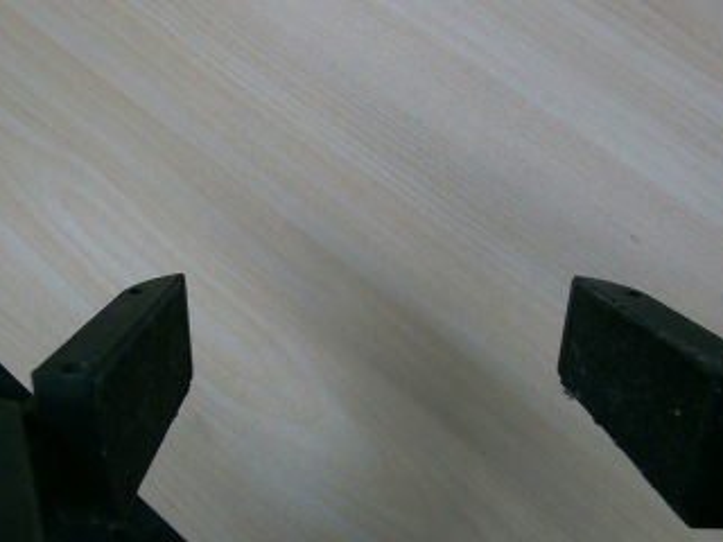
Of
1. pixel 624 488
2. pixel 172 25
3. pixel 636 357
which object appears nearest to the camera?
pixel 636 357

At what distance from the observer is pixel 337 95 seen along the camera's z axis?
171 mm

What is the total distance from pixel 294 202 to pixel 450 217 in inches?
2.10

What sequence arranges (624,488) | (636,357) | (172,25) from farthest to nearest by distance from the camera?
(172,25) > (624,488) > (636,357)

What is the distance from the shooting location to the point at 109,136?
0.176 meters

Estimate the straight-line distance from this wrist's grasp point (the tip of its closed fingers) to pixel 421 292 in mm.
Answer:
55

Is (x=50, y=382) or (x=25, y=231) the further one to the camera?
(x=25, y=231)

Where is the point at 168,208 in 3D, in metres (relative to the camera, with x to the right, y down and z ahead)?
(-0.070, -0.022, 0.173)

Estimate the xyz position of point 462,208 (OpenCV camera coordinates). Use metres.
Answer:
(0.033, -0.021, 0.165)

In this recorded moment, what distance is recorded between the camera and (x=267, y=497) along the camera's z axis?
16.4 cm

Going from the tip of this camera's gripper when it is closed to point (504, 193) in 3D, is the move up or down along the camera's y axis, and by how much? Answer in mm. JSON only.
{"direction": "up", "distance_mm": 32}

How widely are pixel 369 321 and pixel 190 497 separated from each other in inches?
3.42

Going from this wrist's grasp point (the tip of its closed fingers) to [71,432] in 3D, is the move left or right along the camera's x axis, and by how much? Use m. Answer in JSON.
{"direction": "left", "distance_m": 0.041}

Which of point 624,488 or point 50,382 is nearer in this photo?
point 50,382

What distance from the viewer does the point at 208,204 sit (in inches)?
6.76

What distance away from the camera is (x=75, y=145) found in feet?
0.581

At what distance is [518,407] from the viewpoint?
0.160 m

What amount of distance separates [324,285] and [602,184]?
0.096 metres

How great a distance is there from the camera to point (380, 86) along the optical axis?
0.559 feet

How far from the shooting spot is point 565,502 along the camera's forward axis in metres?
0.157

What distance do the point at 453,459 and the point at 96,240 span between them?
0.146m

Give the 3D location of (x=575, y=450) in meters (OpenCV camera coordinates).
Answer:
(0.067, 0.056, 0.158)

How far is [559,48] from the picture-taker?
167mm

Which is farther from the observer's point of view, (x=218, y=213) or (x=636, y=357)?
(x=218, y=213)

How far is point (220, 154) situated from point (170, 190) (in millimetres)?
22

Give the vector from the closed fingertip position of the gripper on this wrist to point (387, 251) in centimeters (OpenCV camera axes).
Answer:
(0.7, -1.3, 5.4)

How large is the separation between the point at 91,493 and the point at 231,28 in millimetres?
163
